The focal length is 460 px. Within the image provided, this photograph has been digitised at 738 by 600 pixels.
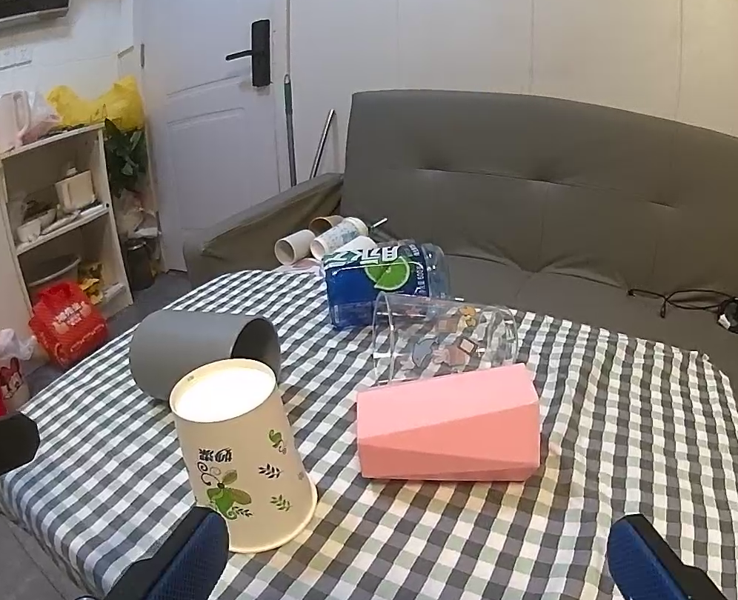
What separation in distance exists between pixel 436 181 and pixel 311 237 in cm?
35.5

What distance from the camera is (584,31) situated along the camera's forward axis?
939 mm

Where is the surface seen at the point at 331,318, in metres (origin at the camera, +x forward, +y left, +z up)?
(0.400, 0.033, -0.016)

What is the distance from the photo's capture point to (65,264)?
5.068 ft

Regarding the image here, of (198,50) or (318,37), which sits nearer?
(318,37)

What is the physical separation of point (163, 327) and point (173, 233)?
1.909 m

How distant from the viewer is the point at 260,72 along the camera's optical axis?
4.722ft

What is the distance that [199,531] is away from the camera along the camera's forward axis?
3.31 inches

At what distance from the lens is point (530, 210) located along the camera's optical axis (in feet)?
3.503

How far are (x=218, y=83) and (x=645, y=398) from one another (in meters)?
1.765

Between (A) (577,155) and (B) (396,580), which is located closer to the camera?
(B) (396,580)

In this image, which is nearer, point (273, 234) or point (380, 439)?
point (380, 439)

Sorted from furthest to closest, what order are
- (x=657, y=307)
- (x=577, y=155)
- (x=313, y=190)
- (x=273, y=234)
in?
(x=313, y=190), (x=273, y=234), (x=577, y=155), (x=657, y=307)

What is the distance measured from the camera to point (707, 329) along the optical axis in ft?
2.581

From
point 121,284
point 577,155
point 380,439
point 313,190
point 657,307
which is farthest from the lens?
point 121,284

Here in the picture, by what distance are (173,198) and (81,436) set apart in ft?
6.098

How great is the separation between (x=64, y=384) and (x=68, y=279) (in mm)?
1479

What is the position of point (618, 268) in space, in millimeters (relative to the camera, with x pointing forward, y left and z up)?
(979, -589, 95)

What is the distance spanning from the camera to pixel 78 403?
0.327 m

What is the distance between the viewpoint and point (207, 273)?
99.0 cm

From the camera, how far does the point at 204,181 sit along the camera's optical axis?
1.789m

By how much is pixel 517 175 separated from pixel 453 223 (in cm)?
21.2

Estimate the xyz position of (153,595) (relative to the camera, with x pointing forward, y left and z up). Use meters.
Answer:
(0.063, 0.041, -0.050)
